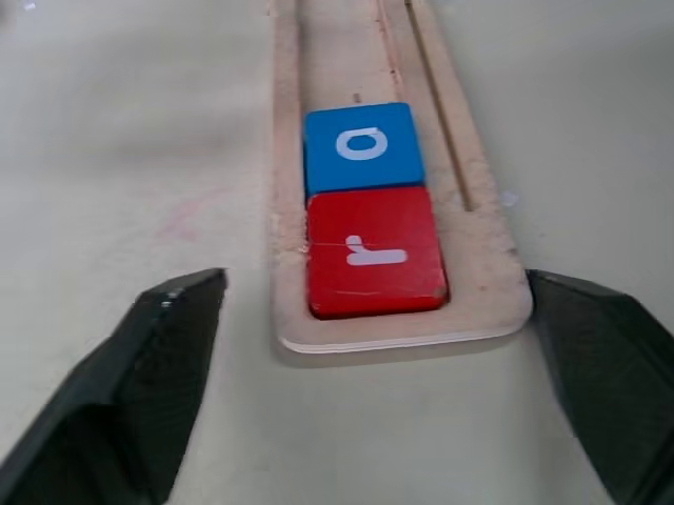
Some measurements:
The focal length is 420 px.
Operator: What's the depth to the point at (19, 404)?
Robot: 0.098 m
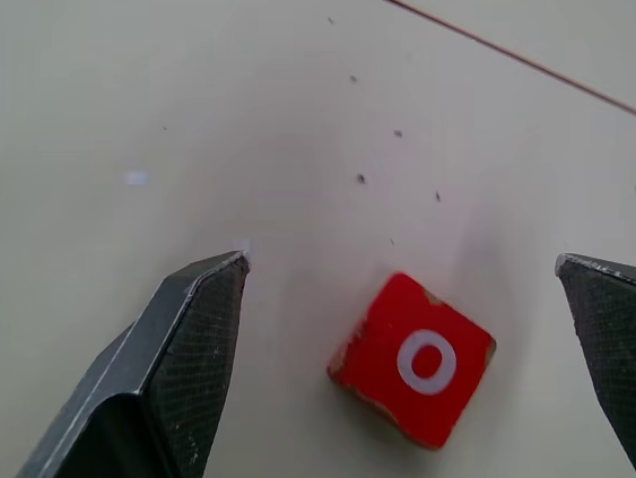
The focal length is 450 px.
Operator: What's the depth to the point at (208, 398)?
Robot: 0.075 m
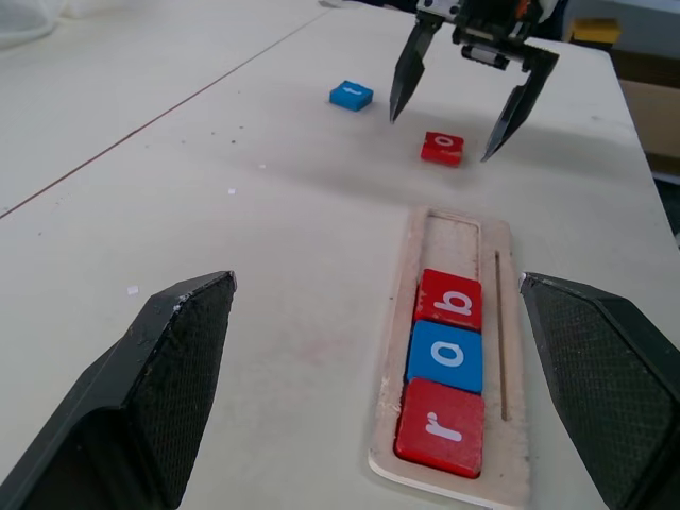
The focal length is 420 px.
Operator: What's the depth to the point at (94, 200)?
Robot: 0.245 m
